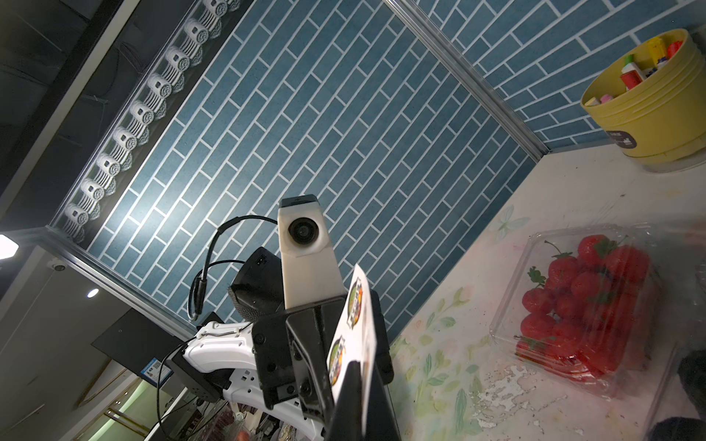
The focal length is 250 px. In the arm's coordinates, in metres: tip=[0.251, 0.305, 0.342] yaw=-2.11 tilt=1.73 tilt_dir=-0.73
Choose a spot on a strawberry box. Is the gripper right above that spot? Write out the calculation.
Strawberry box: pixel (574, 316)
Spot straight below the gripper: below the image
Offset right in the image ~ 0.106 m
Offset up in the image ~ 0.210 m
Image right, in the arm's axes = (cos(yaw), sin(yaw)) = (cos(-2.11), sin(-2.11)) = (-0.513, -0.858)
Image up, in the arm's axes = (-sin(yaw), cos(yaw)) = (0.858, -0.513)
Move = offset right * image right + offset up * image up = 0.106 * (-0.513, -0.858) + 0.210 * (0.858, -0.513) = (0.126, -0.199) m
Goal = tip + move = (0.251, 0.305) + (0.126, -0.199) = (0.377, 0.106) m
Length of the move = sqrt(0.126**2 + (-0.199)**2) = 0.236 m
Lined up (within 0.02 m)? 0.236 >= 0.02, so no
